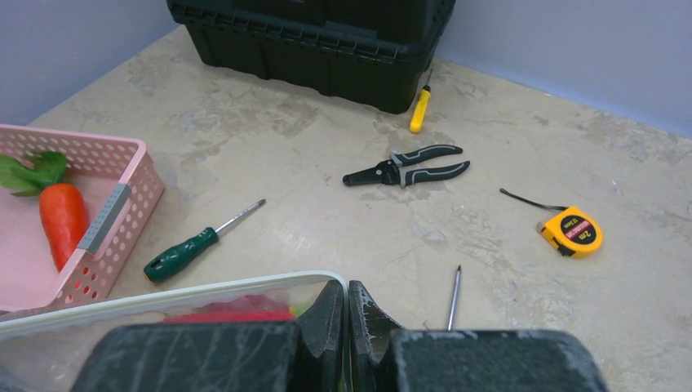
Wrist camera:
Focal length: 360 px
Prompt: Give me the depth of the pink basket @ <137, 208>.
Response: 42.4 centimeters

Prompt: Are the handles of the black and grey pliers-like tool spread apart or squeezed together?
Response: The handles are spread apart.

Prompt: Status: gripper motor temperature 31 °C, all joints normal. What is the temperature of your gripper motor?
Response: 31 °C

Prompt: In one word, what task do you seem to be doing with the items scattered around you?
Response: Tidying

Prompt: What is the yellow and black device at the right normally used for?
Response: Measuring lengths

